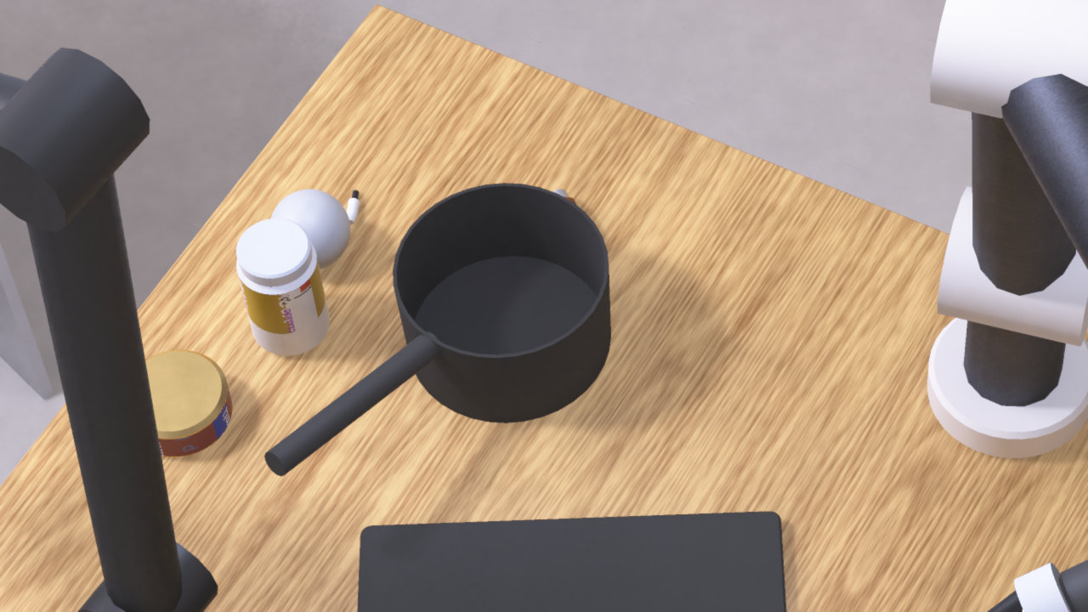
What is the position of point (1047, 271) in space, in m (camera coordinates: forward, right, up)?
(2.130, 0.361, 0.025)

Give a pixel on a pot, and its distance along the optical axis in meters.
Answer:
[487, 314], 2.414 meters

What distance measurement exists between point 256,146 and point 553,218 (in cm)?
127.9

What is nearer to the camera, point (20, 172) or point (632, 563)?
point (20, 172)

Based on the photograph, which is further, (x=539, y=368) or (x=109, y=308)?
(x=539, y=368)

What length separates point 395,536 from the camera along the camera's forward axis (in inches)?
90.05

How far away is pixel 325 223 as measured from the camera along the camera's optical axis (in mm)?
2409

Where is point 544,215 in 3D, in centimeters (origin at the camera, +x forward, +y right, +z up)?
(239.3, 0.0, 7.3)

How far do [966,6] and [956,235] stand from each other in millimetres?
346

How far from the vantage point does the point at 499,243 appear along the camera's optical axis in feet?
7.981

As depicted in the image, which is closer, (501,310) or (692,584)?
(692,584)

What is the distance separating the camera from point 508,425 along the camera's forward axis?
235.5cm

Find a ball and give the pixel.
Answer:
(318,222)

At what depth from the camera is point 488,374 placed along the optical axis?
7.541 feet

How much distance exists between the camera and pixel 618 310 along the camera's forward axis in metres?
2.413

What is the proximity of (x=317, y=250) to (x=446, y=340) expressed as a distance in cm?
12.8

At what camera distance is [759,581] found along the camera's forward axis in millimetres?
2243

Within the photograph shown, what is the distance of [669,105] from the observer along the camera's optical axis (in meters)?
3.608

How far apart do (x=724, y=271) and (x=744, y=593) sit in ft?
1.018
